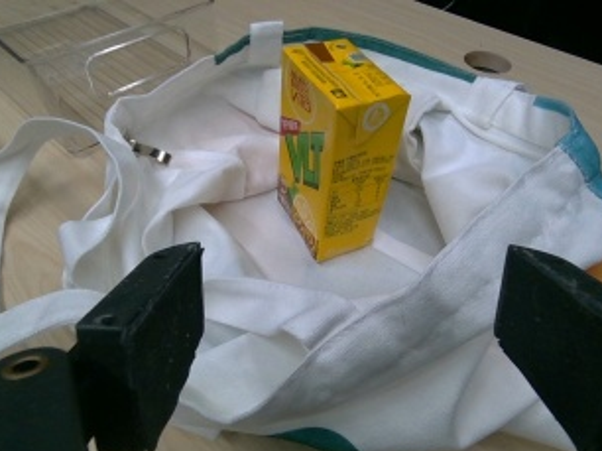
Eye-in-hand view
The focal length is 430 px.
Find the depth of the yellow drink carton near [335, 138]. Answer: Approx. 7.8 inches
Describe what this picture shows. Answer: A yellow drink carton stands in an open white cloth bag with teal trim on a wooden-looking table, with dark gripper fingers at either side and a clear plastic container behind.
Tell me how long the yellow drink carton near [335, 138] is, end to end. Answer: Approx. 4.8 inches
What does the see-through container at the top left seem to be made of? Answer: Clear plastic
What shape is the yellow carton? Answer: It is a rectangular box shape.
